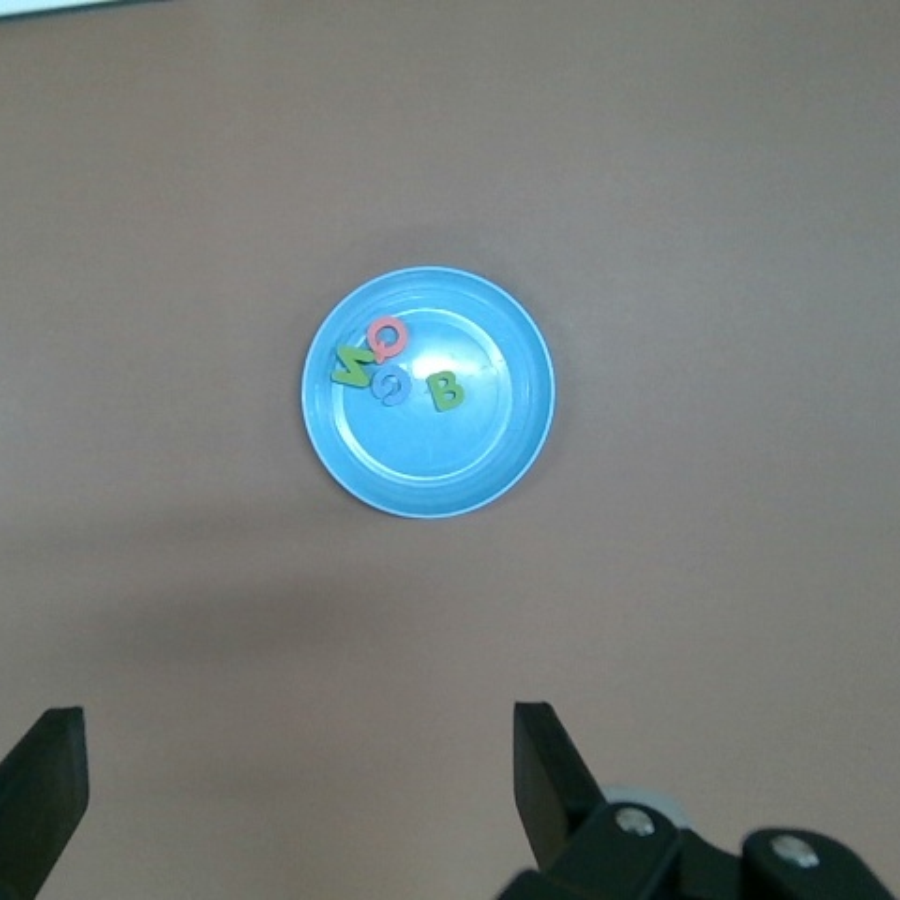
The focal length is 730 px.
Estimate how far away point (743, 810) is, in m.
0.588
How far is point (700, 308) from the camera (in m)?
0.572
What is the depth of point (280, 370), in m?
0.603
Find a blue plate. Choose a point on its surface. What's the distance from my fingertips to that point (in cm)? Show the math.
Where the fingertips would meet: pixel (299, 717), depth ≈ 16.4 cm
Blue plate: pixel (428, 432), depth ≈ 58.8 cm
Ahead = object depth - fingertip depth = 58.8 - 16.4 = 42.4 cm
Right of the fingertips ≈ 7.6 cm
Down from the fingertips ≈ -7.6 cm
Straight-line distance = sqrt(ahead^2 + right^2 + down^2) = sqrt(42.4^2 + 7.6^2 + (-7.6)^2) = 43.7 cm
